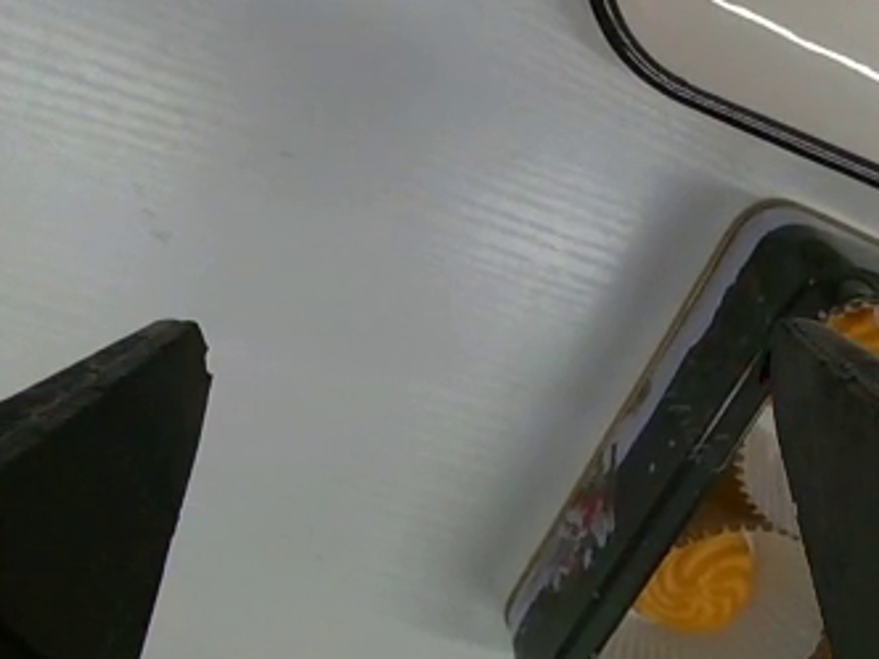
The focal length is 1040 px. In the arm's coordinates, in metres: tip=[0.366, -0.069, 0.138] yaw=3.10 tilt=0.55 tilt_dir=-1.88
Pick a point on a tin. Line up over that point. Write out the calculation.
Tin: pixel (657, 464)
Where the gripper would land: (425, 117)
Error right in the picture ≈ 0.057 m
Error up in the picture ≈ -0.091 m
Picture right, in the arm's axes = (cos(yaw), sin(yaw)) = (cos(3.10), sin(3.10)) = (-0.999, 0.042)
Picture up, in the arm's axes = (-sin(yaw), cos(yaw)) = (-0.042, -0.999)
Move = error right * picture right + error up * picture up = 0.057 * (-0.999, 0.042) + (-0.091) * (-0.042, -0.999) = (-0.053, 0.093) m
Target = tip + move = (0.366, -0.069) + (-0.053, 0.093) = (0.313, 0.024) m
Length of the move = sqrt((-0.053)^2 + 0.093^2) = 0.107 m
Lined up already (within 0.02 m)? 0.107 >= 0.02, so no
